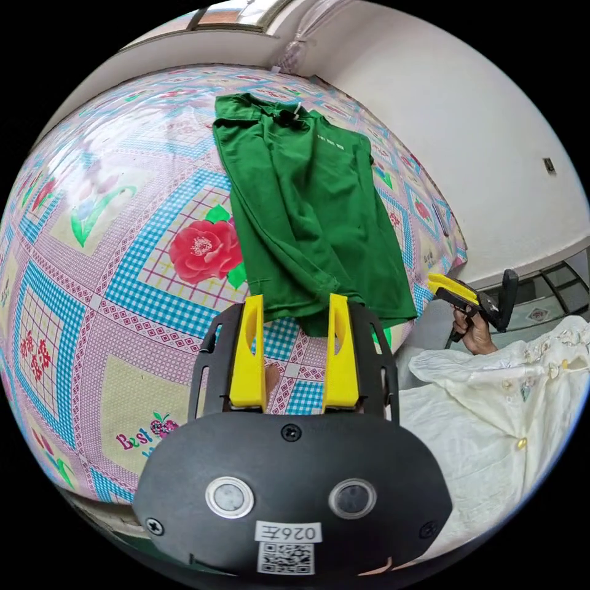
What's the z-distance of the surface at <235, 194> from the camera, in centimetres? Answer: roughly 29.2 centimetres
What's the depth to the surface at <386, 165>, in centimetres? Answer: roughly 71.2 centimetres
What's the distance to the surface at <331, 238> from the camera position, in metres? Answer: roughly 0.378 metres
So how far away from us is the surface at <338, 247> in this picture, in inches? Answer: roughly 15.0 inches
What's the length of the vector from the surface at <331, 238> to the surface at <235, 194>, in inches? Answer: roughly 9.0 inches
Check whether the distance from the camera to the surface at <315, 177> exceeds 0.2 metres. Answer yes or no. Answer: yes
